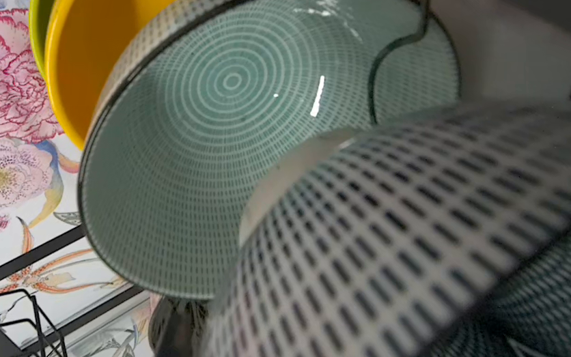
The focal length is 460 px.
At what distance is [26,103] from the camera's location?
1.287 feet

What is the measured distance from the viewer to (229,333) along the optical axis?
7.3 cm

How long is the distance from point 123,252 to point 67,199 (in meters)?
0.444

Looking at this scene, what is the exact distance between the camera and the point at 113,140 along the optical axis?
0.390 ft

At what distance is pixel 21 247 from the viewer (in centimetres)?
53.5

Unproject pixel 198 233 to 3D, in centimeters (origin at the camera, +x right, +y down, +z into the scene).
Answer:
(-2.9, 1.6, 15.3)

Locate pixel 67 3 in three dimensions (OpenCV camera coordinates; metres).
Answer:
(-0.068, -0.051, 0.128)

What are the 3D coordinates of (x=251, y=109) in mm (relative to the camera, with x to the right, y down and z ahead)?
(-12, -22, 149)

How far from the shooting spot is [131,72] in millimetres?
101

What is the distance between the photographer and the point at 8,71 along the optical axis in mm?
358

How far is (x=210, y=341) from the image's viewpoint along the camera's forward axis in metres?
0.077

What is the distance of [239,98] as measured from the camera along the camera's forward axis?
145 millimetres

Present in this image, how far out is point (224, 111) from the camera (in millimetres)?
146
